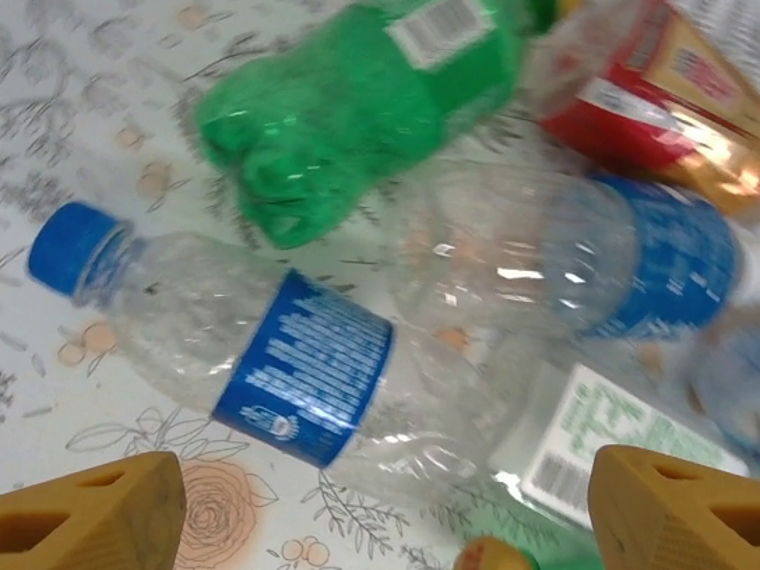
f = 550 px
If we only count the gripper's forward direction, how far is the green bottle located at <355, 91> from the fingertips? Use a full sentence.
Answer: The approach depth from the fingertips to the green bottle located at <355, 91> is about 11.1cm.
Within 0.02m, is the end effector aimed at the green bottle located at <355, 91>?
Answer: no
